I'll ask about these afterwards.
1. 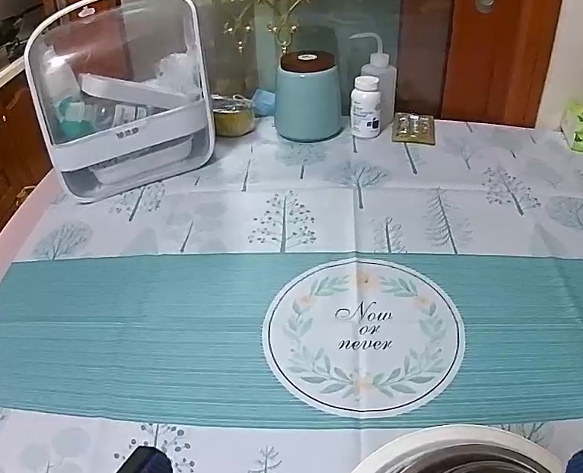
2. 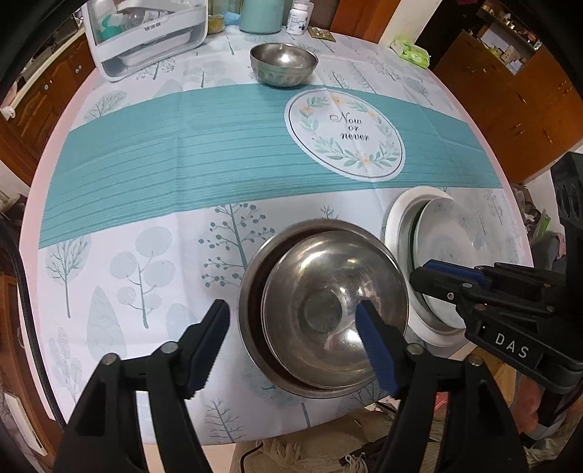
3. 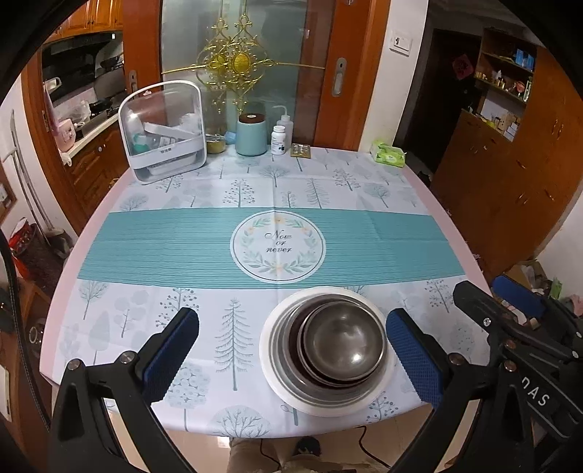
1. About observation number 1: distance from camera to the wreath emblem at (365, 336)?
roughly 0.449 meters
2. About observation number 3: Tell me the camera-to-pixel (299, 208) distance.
roughly 0.557 meters
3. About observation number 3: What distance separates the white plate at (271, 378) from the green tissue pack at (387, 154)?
roughly 0.855 meters
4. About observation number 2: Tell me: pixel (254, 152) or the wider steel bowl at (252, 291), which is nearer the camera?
the wider steel bowl at (252, 291)
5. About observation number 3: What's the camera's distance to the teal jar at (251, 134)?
roughly 0.657 meters
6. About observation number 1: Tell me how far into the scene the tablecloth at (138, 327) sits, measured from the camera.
roughly 0.481 meters
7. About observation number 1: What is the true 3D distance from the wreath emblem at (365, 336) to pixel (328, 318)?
roughly 0.044 meters
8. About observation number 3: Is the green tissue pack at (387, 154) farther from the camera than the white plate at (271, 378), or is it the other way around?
the green tissue pack
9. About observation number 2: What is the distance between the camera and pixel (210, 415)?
roughly 0.165 meters
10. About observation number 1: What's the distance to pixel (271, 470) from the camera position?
roughly 0.347 meters
